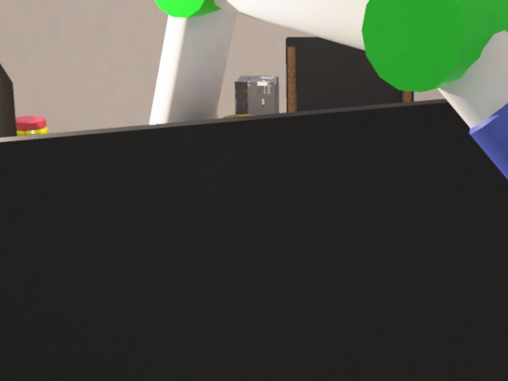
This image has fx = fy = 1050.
<question>Give the depth of the spot at (205, 245) relative to the camera. (in cm) No need to be exact. Reply in plain English.</question>
<answer>102 centimeters from the camera.</answer>
<question>How far away from the viewer does the spot at (142, 12) sit (cm)? No need to be exact. Reply in plain English.</question>
<answer>Around 499 centimeters.</answer>
<question>What is the distance between the spot at (82, 350) and the spot at (205, 245), measured point to point (cm)? No need to be exact. Reply in plain English.</question>
<answer>They're about 15 centimeters apart.</answer>
<question>I'd like the distance from the camera to the spot at (87, 196). (in cm) No need to be exact. Reply in plain English.</question>
<answer>96 centimeters from the camera.</answer>
